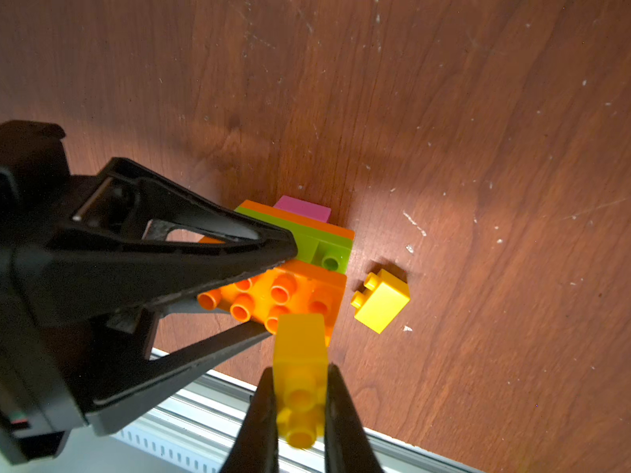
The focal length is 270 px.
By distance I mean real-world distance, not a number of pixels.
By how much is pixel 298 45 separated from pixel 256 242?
9.8 centimetres

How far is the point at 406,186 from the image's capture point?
0.490 feet

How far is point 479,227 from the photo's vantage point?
150mm

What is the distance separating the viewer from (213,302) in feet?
0.393

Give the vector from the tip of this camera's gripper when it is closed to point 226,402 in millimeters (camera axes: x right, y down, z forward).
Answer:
(-84, 102, 162)

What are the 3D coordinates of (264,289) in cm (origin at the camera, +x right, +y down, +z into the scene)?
(-2.3, 2.2, 11.9)

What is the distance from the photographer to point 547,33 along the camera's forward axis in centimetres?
11.6

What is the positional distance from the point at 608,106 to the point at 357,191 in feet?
0.372

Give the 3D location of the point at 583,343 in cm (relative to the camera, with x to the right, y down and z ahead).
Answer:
(15.6, 5.8, 16.3)

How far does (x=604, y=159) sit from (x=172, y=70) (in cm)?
22.6

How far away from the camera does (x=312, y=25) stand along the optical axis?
0.130m

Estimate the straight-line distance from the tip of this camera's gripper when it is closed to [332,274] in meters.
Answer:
0.041

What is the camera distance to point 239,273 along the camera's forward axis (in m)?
0.100

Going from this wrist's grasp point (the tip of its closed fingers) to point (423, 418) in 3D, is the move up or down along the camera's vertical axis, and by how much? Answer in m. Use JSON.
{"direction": "down", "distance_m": 0.082}

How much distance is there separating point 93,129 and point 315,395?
8.42 inches

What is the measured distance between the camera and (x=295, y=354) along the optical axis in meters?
0.075

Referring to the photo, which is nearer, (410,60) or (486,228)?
(410,60)

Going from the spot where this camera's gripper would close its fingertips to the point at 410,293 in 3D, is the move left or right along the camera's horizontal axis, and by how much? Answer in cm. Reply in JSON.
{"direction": "right", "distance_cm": 6.4}

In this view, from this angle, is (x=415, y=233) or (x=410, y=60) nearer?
(x=410, y=60)

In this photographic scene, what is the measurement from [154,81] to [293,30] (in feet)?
0.296

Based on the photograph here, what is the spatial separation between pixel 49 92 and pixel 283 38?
17.0cm

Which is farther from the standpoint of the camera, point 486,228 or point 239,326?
point 486,228

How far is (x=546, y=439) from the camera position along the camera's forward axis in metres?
0.196

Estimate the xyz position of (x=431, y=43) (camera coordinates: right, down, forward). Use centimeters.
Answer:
(5.3, -8.3, 12.4)

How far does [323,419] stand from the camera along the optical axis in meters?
0.074
